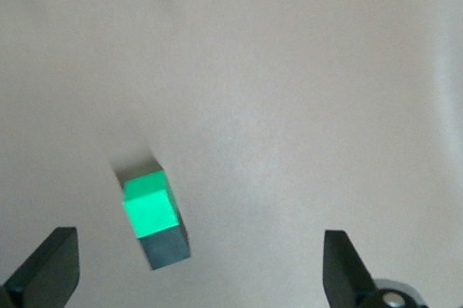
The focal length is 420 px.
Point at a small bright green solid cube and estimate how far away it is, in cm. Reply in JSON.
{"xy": [150, 204], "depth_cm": 32.3}
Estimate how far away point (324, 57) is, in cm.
34.8
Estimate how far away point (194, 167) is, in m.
0.360
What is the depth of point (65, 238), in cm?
14.1
